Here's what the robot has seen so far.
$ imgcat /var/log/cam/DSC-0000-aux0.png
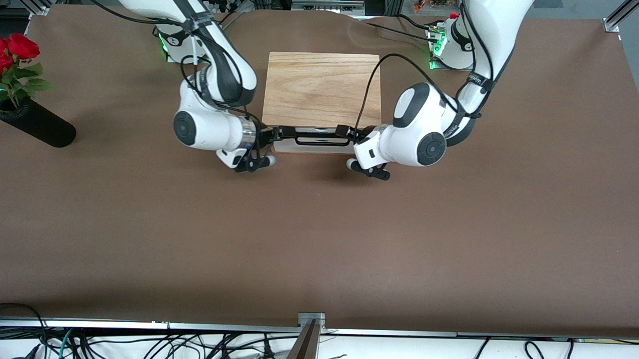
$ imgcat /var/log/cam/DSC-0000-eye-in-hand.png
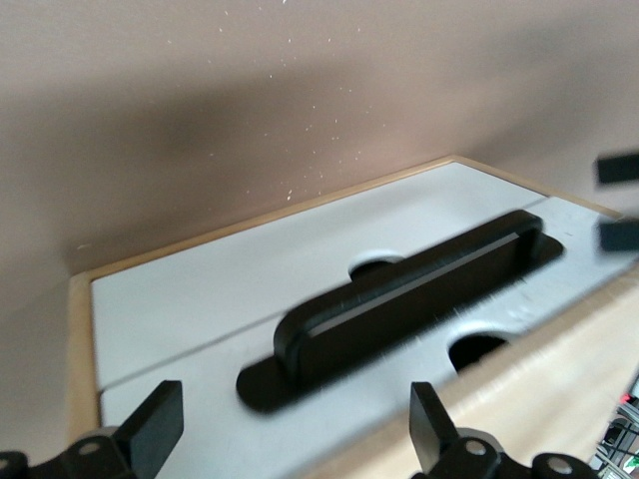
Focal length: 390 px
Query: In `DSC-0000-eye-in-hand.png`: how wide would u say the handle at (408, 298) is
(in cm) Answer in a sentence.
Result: My estimate is 4.0 cm.
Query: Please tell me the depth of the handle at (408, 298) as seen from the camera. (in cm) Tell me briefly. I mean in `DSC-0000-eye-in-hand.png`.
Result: Somewhere near 20.7 cm.
